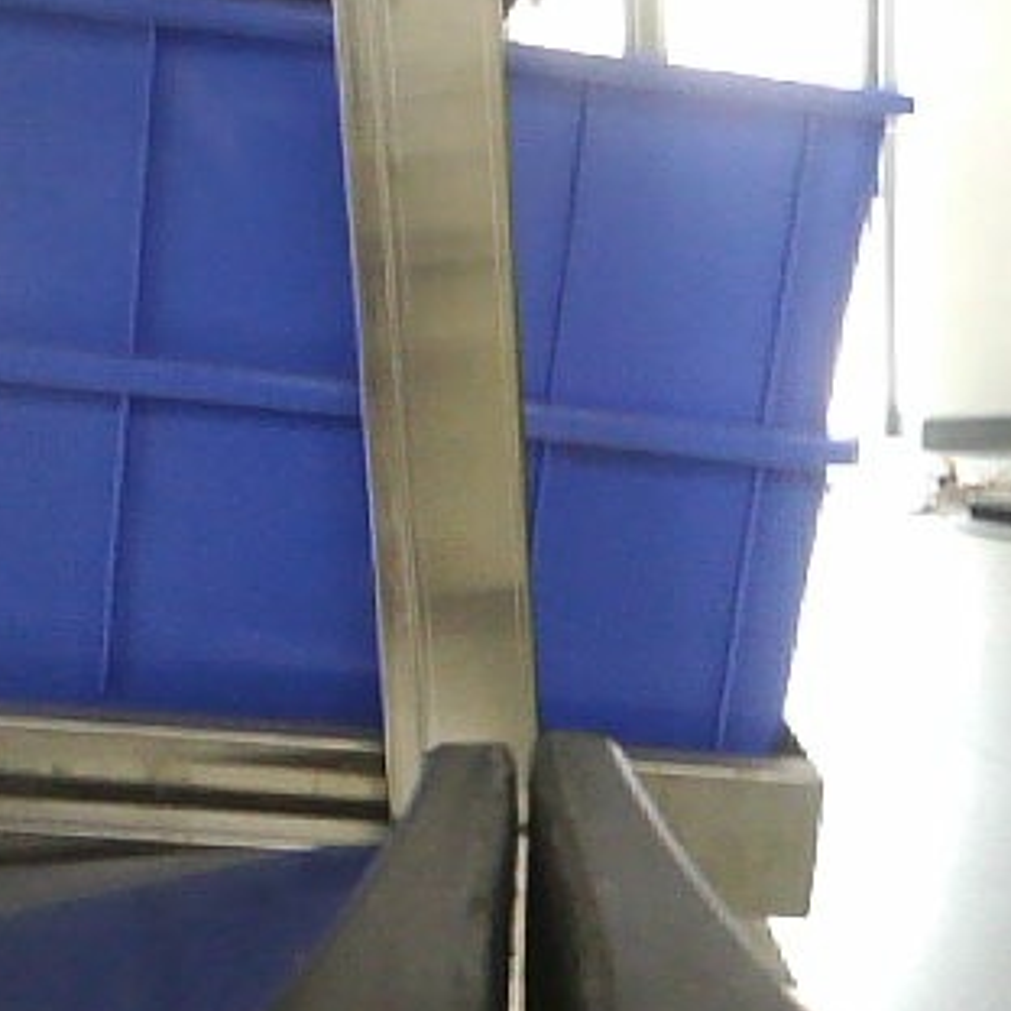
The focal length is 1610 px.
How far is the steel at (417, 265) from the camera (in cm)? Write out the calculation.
Actual size ≈ 6.0 cm
Opposite edges: (358, 269), (510, 260)
Size in pixels = sqrt((510 - 358)^2 + (269 - 260)^2) = 152 px
Depth = focal length * actual size / size in pixels = 1610 * 6.0 / 152 = 63.6 cm
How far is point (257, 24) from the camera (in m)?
0.684
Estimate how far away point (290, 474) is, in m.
0.742
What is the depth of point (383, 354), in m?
0.640
